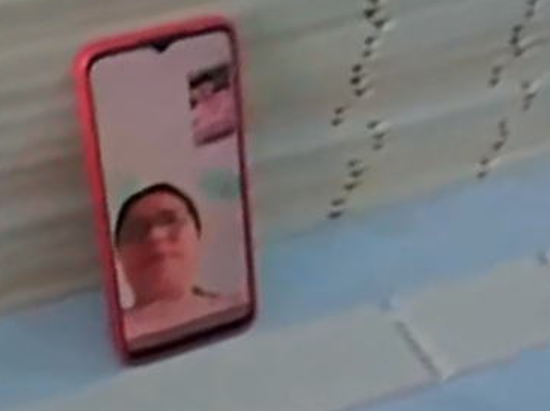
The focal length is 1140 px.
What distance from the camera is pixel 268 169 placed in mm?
599

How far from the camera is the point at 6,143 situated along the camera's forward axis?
0.513m

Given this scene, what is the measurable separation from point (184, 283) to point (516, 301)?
6.92 inches

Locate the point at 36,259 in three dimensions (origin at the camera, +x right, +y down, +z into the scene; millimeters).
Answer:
(-119, 27, 566)

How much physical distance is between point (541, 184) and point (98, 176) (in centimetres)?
29.3

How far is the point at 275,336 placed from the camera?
583mm

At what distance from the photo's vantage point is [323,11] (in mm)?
552

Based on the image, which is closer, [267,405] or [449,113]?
[267,405]

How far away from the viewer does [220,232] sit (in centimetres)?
56.0

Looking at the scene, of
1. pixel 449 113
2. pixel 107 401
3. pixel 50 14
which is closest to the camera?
pixel 50 14

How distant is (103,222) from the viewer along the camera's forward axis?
529 millimetres

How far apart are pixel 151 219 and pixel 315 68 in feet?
0.375

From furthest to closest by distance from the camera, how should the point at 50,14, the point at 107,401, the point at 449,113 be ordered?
1. the point at 449,113
2. the point at 107,401
3. the point at 50,14

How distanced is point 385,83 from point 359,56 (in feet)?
0.097

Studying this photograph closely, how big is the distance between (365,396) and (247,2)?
0.670 ft

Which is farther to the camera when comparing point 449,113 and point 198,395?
point 449,113

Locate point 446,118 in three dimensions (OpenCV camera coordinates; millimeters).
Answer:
(95, -48, 652)

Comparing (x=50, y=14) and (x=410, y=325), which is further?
(x=410, y=325)

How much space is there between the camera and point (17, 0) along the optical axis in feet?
1.533

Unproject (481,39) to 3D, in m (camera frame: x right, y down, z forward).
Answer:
(0.108, -0.087, 0.621)

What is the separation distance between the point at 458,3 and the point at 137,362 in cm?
24.6

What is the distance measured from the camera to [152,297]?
21.80 inches

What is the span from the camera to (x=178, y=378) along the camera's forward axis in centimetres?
56.5
